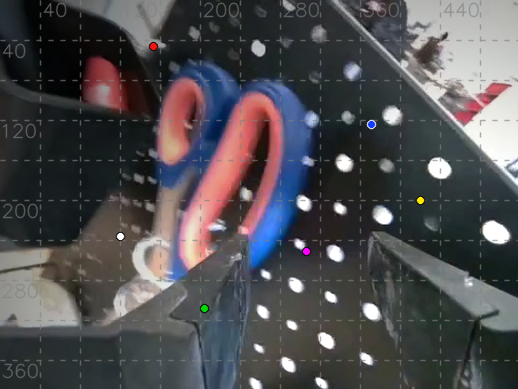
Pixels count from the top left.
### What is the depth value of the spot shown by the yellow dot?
approximately 123 millimetres

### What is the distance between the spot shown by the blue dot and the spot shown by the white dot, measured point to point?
approximately 195 millimetres

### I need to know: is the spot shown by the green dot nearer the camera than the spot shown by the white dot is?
yep

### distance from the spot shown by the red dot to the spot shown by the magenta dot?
approximately 167 millimetres

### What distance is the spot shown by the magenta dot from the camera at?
approximately 155 millimetres

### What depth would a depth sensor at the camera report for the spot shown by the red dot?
approximately 226 millimetres

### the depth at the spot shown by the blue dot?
approximately 135 millimetres

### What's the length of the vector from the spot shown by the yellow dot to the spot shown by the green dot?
approximately 92 millimetres

